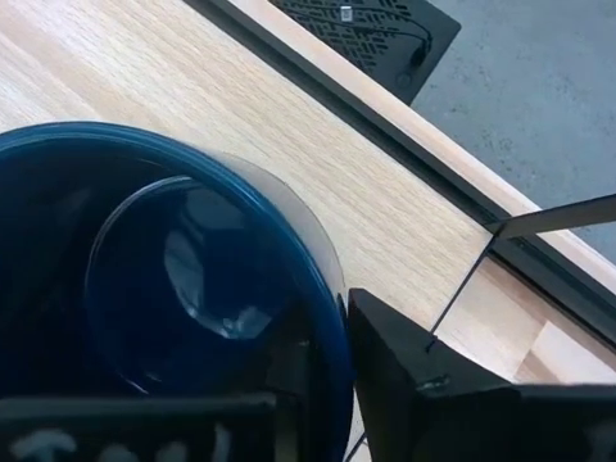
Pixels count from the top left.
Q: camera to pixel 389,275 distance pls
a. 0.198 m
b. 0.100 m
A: a.
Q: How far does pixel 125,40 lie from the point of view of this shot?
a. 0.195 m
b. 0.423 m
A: a.
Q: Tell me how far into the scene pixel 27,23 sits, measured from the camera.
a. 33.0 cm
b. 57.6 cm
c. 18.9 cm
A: c.
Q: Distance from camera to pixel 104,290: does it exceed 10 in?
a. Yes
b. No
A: b.
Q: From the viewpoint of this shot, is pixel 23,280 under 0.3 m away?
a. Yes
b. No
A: a.
